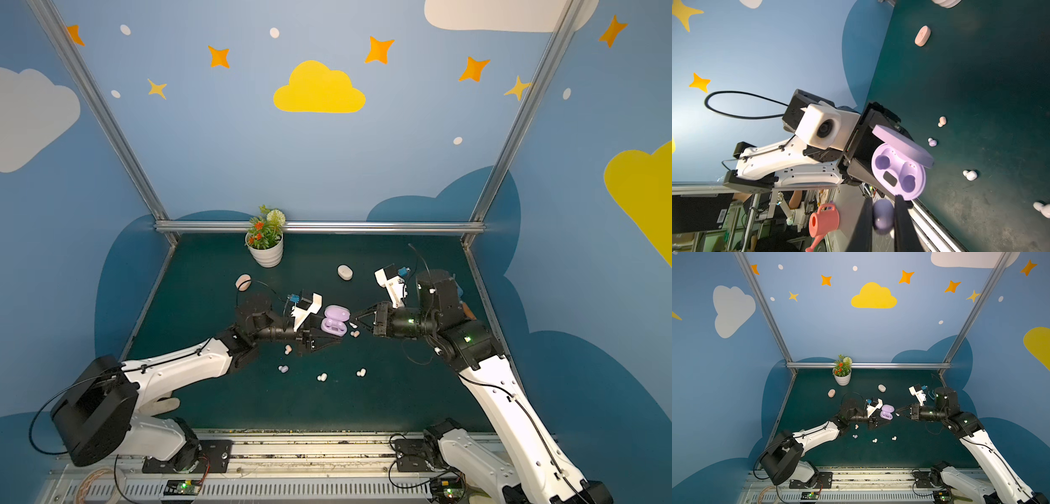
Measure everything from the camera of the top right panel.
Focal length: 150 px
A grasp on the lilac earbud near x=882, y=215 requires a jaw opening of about 1.1 cm.
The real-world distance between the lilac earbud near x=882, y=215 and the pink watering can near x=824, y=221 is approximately 80.0 cm.
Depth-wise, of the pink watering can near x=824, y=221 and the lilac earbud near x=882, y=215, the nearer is the lilac earbud.
